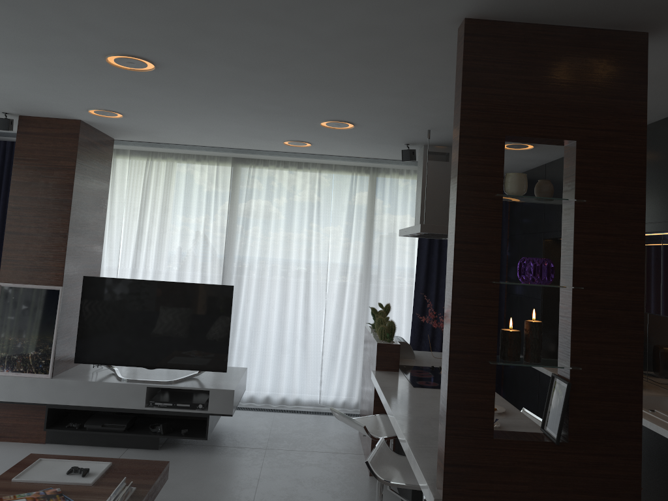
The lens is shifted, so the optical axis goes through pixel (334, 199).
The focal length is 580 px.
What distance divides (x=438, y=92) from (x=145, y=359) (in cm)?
318

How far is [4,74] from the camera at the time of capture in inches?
138

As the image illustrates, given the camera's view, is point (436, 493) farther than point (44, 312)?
No

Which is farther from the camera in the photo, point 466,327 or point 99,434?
point 99,434

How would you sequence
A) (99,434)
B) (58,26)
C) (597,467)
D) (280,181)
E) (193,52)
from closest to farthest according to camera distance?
(597,467), (58,26), (193,52), (99,434), (280,181)

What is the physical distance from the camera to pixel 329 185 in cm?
619

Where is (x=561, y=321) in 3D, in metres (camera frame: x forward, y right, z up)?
(2.23, 0.88, -0.47)

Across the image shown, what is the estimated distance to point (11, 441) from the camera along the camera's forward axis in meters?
4.44

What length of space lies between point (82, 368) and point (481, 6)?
173 inches

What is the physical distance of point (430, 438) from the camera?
2.76 meters

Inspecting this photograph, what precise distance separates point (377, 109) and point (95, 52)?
1.70 metres

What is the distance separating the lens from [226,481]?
3.97 m

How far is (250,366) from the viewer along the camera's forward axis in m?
5.97

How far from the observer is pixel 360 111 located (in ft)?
12.5

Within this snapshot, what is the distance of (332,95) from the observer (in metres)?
3.47

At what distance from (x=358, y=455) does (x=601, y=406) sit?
2.98 metres

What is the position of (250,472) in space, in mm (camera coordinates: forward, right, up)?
(4153, -604, -1972)

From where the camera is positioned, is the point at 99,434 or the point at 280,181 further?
the point at 280,181

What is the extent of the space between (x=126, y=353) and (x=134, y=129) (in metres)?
1.87

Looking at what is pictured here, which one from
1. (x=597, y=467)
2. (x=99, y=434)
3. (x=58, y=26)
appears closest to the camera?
(x=597, y=467)

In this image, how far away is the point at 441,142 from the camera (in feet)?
15.2

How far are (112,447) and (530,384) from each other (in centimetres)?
359

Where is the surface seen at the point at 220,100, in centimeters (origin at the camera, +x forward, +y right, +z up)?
(377, -75, 64)
